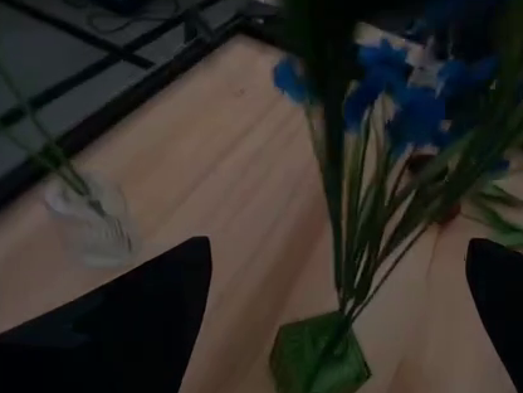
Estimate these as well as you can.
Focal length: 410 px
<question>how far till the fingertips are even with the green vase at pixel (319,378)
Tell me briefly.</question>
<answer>I'd say 11.1 cm.</answer>
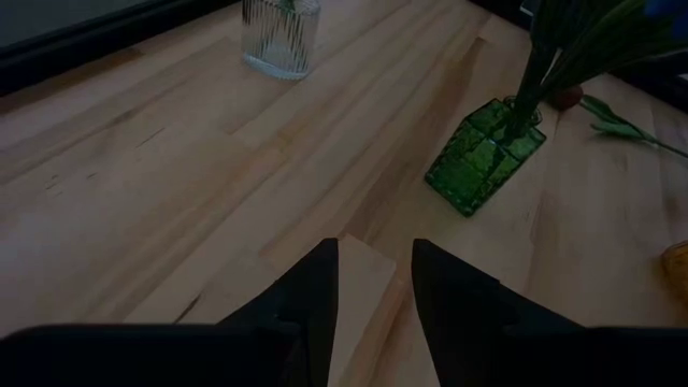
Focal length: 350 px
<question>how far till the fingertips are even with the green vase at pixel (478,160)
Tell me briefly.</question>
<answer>I'd say 15.9 cm.</answer>
